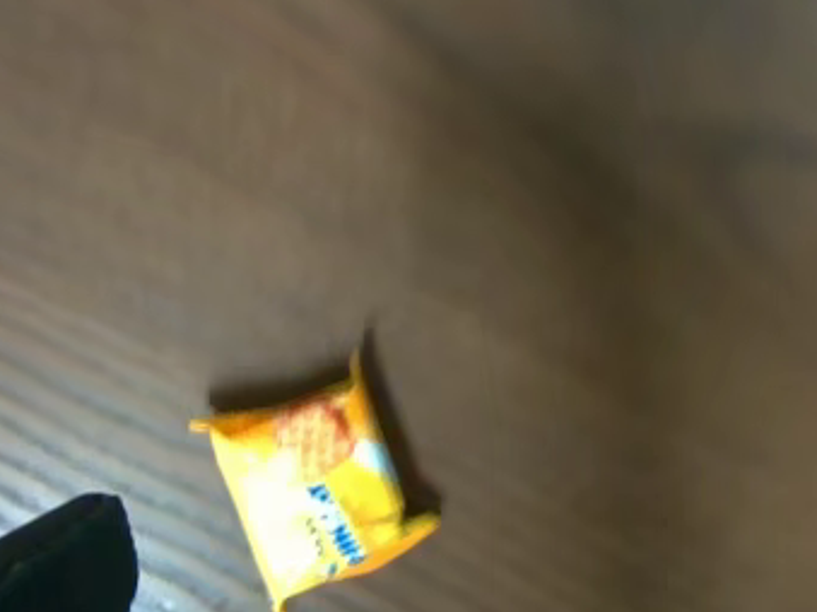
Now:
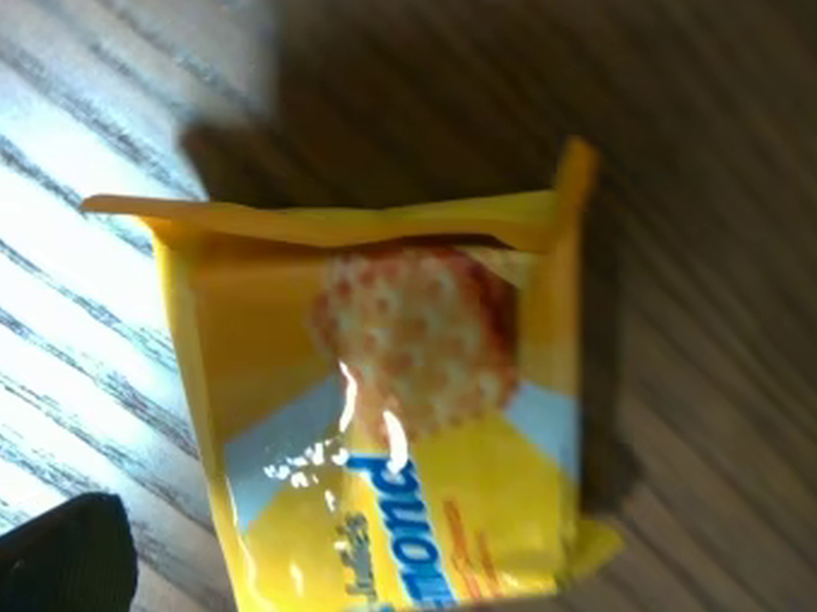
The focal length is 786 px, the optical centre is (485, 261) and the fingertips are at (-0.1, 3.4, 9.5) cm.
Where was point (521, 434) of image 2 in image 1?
[362, 463]
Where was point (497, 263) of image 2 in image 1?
[334, 401]
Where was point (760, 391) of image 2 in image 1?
[481, 440]
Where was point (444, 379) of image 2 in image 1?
[326, 448]
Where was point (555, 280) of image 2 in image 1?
[356, 398]
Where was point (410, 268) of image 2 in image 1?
[304, 409]
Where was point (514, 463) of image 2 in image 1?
[364, 476]
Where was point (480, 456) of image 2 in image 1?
[349, 476]
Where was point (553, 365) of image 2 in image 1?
[367, 430]
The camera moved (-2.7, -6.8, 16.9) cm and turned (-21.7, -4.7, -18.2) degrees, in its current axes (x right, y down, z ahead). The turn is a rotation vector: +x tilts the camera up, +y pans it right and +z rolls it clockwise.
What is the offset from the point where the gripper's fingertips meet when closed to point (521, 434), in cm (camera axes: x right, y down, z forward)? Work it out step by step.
Same point in image 1: (362, 463)
Lens distortion: small
Corrected for the turn = (362, 463) rotated by (21.7, 4.7, 18.2) degrees = (420, 128)
Parallax in y = 128 - 434 = -306 px
Pixels from centre = 128 - 261 = -133 px
Depth = (focal length * move down - pixels from centre * move ahead) / parallax = (786 * (-6.8) - (-133) * 16.9) / (-306) = (-5344.8 - (-2247.7)) / (-306) = -3097.1 / (-306) = 10.1 cm
Right of the camera = (x - centre x) * depth / focal length = (521 - 485) * 10.1 / 786 = 0.5 cm
Down from the camera = (y - centre y) * depth / focal length = (434 - 261) * 10.1 / 786 = 2.2 cm
From the fingertips = (right, down, depth) - fingertips = (0.5, 2.2, 10.1) - (-0.1, 3.4, 9.5) = (0.6, -1.2, 0.6) cm
Is that point where the fingertips would close? maybe
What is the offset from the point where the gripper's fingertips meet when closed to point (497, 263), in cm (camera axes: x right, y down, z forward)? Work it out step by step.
Same point in image 1: (334, 401)
Lens distortion: small
Corrected for the turn = (334, 401) rotated by (21.7, 4.7, 18.2) degrees = (409, 60)
Parallax in y = 60 - 263 = -203 px
Pixels from centre = 60 - 261 = -201 px
Depth = (focal length * move down - pixels from centre * move ahead) / parallax = (786 * (-6.8) - (-201) * 16.9) / (-203) = (-5344.8 - (-3396.9)) / (-203) = -1947.9 / (-203) = 9.6 cm
Right of the camera = (x - centre x) * depth / focal length = (497 - 485) * 9.6 / 786 = 0.1 cm
Down from the camera = (y - centre y) * depth / focal length = (263 - 261) * 9.6 / 786 = 0.0 cm
From the fingertips = (right, down, depth) - fingertips = (0.1, 0.0, 9.6) - (-0.1, 3.4, 9.5) = (0.2, -3.4, 0.1) cm
Is that point where the fingertips would close? no
